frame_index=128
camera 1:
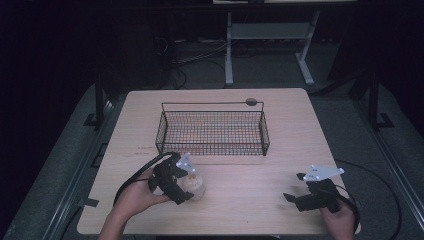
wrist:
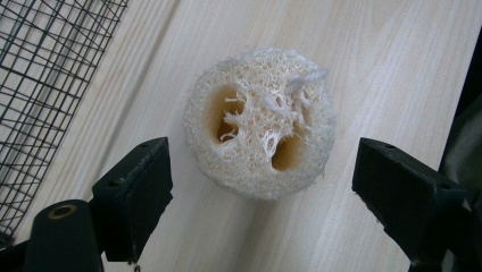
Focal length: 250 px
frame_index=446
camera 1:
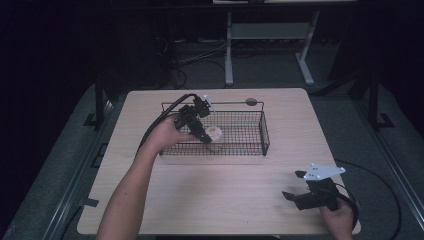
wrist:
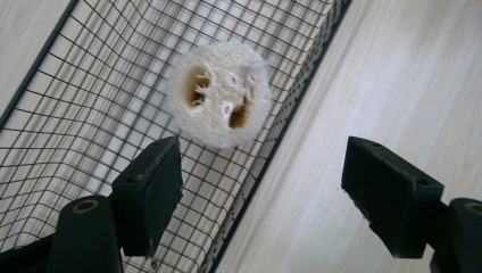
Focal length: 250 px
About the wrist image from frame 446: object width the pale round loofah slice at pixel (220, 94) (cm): 5.7
